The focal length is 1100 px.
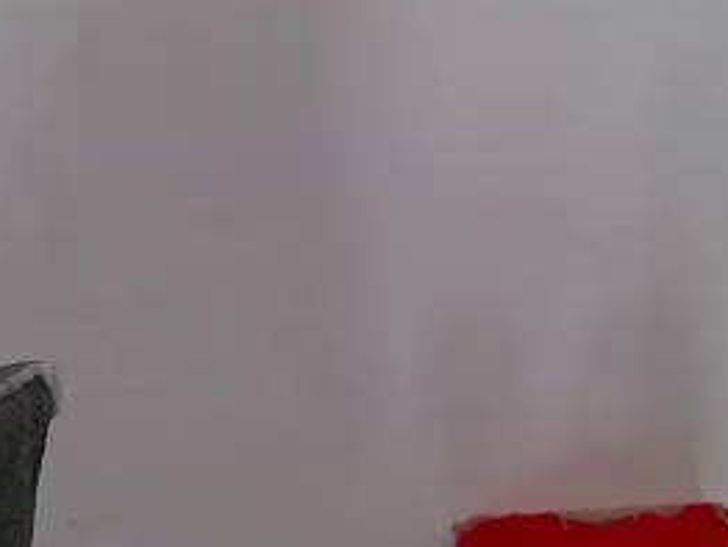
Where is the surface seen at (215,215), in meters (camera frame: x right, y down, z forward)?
(-0.019, -0.007, 0.139)

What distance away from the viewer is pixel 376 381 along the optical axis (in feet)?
0.439

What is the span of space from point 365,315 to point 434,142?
0.081ft

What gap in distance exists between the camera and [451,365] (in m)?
0.135

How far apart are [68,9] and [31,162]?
2.2 cm

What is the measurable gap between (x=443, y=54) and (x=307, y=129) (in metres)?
0.021

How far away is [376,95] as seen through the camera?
14.5 centimetres

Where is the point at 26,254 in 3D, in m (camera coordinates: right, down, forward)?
(-0.043, -0.003, 0.135)

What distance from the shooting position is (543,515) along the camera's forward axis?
0.129 m

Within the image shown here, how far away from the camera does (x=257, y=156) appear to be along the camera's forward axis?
14.2cm

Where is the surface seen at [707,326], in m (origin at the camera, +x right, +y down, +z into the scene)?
(0.041, 0.007, 0.137)

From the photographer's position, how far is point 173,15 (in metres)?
0.147

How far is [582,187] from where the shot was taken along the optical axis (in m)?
0.143

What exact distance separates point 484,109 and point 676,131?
0.079 feet

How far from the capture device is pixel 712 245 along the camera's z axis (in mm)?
141

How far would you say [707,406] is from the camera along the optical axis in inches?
5.26
